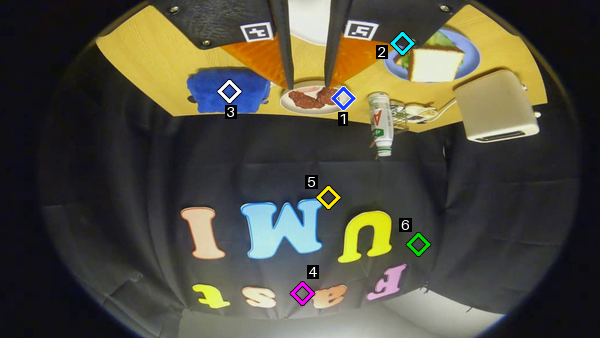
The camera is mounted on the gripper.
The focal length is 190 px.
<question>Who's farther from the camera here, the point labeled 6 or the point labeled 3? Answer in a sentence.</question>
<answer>Of the point labeled 6 and the point labeled 3, the one with the larger depth is the point labeled 6.</answer>
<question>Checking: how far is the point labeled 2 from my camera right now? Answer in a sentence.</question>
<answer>The depth of the point labeled 2 is 2.3 inches.</answer>
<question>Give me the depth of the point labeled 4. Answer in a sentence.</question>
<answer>Relative to the camera, the point labeled 4 sits at a depth of 31.6 inches.</answer>
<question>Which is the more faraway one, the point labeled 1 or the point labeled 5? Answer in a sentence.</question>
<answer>Between the point labeled 5 and the point labeled 1, the one that lies farther from the camera is the point labeled 5.</answer>
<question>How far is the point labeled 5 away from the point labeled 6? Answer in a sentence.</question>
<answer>The direct distance between the point labeled 5 and the point labeled 6 works out to 28.6 inches.</answer>
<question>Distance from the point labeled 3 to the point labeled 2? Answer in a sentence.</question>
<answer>distance from the point labeled 2 to the point labeled 3 is roughly 15.1 inches</answer>
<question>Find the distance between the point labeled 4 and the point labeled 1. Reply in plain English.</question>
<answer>Straight-line distance, the point labeled 4 to the point labeled 1: 42.2 inches.</answer>
